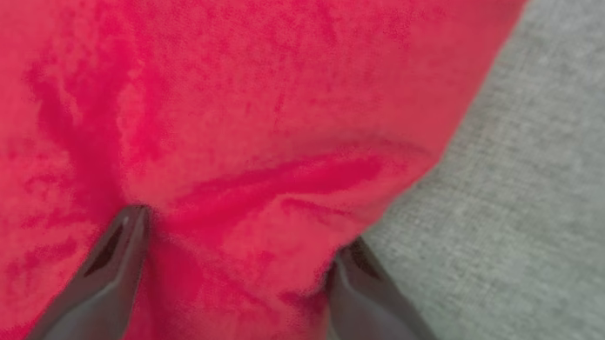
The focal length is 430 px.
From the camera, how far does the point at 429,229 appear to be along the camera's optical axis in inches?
4.20

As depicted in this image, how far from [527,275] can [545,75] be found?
4.3cm

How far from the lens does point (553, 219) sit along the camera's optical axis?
101 mm

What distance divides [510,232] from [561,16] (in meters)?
0.046

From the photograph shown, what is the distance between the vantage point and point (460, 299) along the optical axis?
0.347 feet

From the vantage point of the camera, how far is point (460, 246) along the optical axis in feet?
0.347

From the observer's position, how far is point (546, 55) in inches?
3.95

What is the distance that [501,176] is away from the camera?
0.103m

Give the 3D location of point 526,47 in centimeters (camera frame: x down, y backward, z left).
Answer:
(-2.6, -10.1, -4.6)

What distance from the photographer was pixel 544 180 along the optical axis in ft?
0.332

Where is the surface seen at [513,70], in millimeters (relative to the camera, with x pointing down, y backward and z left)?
(-21, -102, -44)

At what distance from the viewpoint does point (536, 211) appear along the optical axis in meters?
0.102

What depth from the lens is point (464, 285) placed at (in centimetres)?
10.6

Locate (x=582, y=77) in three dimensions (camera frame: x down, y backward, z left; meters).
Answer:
(-0.019, -0.098, -0.056)
